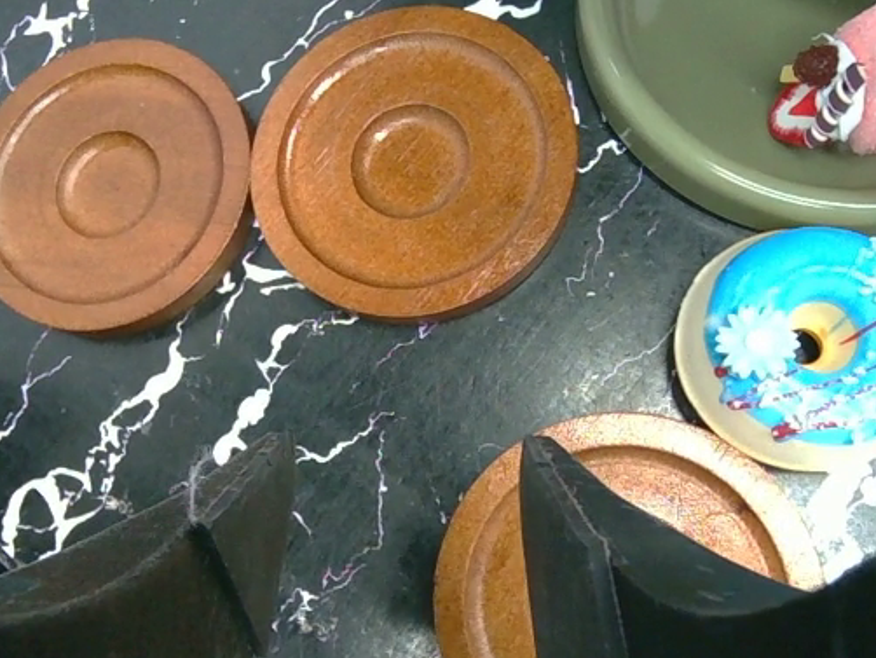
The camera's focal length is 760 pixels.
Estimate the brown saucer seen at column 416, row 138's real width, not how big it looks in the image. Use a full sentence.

Measured across, the brown saucer seen at column 416, row 138 comes to 11 centimeters.

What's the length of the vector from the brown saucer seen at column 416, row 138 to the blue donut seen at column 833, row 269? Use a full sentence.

The brown saucer seen at column 416, row 138 and the blue donut seen at column 833, row 269 are 13 centimeters apart.

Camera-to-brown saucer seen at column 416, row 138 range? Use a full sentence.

The camera is separated from the brown saucer seen at column 416, row 138 by 25 centimeters.

